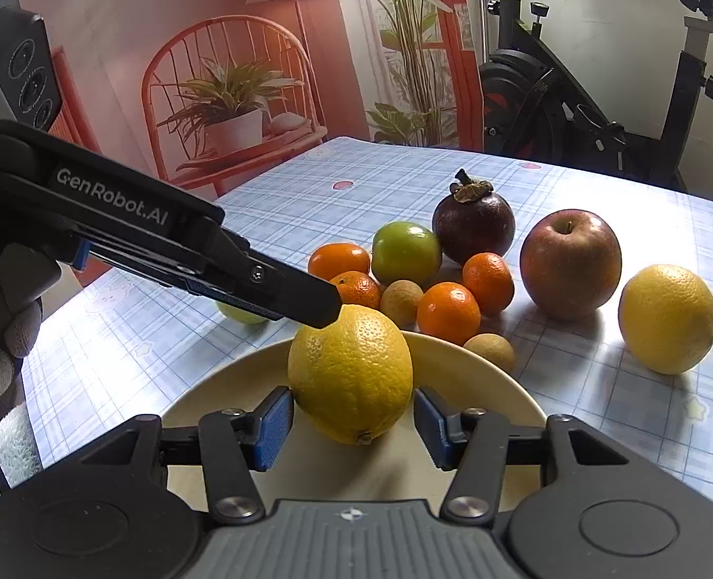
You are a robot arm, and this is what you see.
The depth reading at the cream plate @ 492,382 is 170 mm.
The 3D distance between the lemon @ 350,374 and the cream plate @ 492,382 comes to 75 mm.
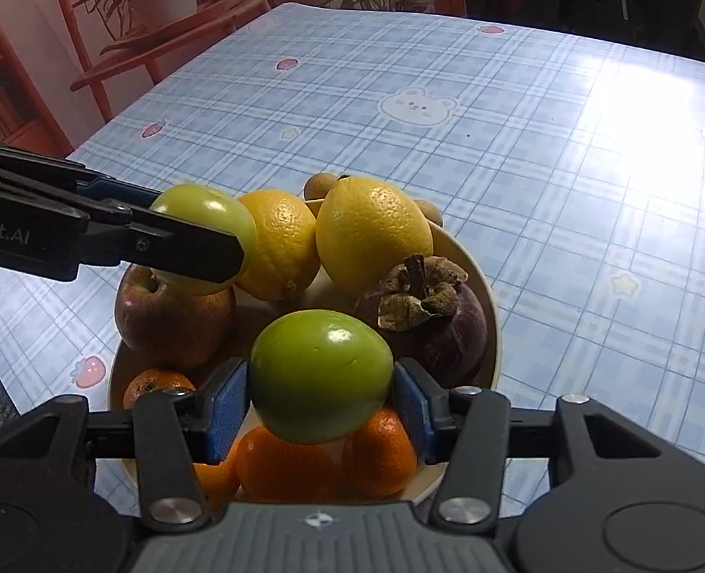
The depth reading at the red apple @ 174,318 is 228 mm.
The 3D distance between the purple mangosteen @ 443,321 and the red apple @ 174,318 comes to 128 mm.
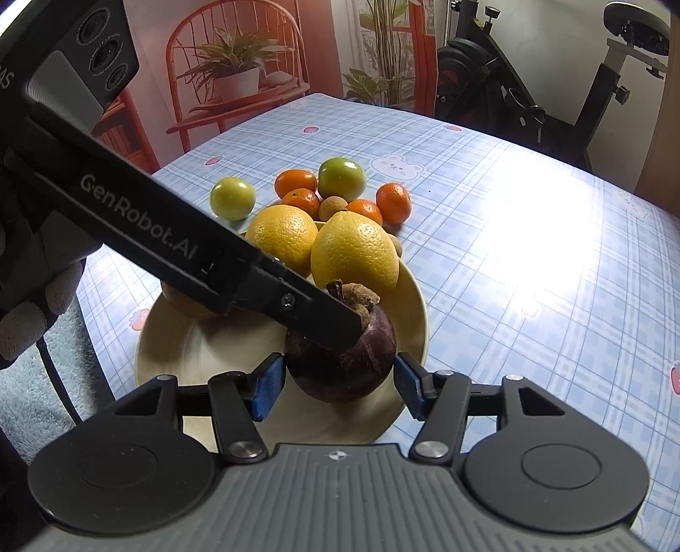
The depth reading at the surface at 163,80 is 690 mm.
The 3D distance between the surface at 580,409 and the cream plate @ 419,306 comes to 135 mm.
